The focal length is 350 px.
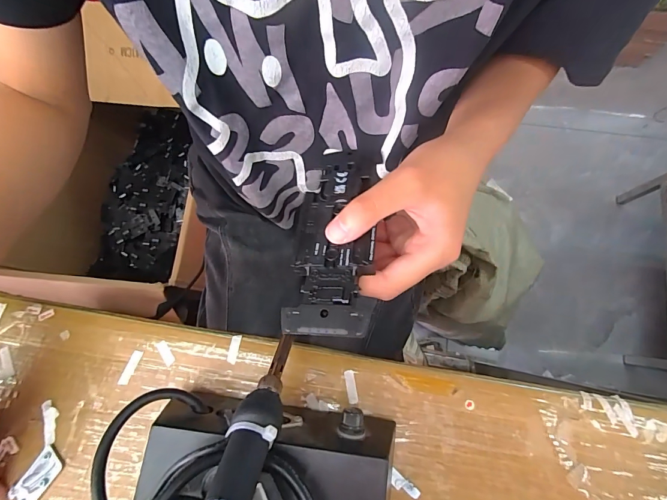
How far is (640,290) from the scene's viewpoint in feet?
3.278

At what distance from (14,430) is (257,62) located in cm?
29.2

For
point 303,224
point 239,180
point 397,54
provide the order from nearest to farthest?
1. point 303,224
2. point 397,54
3. point 239,180

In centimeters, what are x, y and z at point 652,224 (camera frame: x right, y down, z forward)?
(92.4, -7.4, 102.7)

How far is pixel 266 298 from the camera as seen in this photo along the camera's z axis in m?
0.452

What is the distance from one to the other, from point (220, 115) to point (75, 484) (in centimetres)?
27.1

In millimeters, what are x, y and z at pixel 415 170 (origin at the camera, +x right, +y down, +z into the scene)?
(43, -41, 185)

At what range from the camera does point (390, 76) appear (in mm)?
256

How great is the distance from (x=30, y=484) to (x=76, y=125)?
261mm

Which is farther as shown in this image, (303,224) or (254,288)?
(254,288)

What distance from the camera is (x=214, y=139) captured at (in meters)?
0.300

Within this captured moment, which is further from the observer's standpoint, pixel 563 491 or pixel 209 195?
pixel 209 195

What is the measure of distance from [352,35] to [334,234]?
0.133 m

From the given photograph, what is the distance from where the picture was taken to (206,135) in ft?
0.976

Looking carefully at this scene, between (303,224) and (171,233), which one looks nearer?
(303,224)

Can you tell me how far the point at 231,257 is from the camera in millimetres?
447

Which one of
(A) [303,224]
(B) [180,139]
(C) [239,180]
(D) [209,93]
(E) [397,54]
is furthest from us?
(B) [180,139]

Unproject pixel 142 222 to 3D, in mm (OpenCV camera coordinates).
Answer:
(-520, -74, 963)

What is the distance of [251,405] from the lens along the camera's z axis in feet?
0.555

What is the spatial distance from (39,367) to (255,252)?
250 mm

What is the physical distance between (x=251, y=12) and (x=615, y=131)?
1.397 m

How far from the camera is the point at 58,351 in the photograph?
238mm

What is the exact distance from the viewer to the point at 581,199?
3.676 feet
